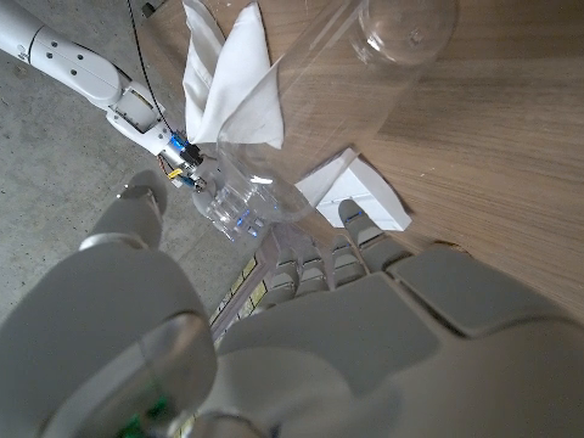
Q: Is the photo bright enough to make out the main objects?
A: Yes, the scene is lit well enough to make out the main objects.
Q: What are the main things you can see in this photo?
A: Grey robot fingers, a white robot arm, a clear see-through object, folded white items and a wooden surface
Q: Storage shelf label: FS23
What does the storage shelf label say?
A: The storage shelf label says FS23.
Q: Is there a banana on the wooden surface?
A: No, there is no banana on the wooden surface.
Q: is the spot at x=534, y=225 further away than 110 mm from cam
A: yes
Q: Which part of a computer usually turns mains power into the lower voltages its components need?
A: The power supply unit
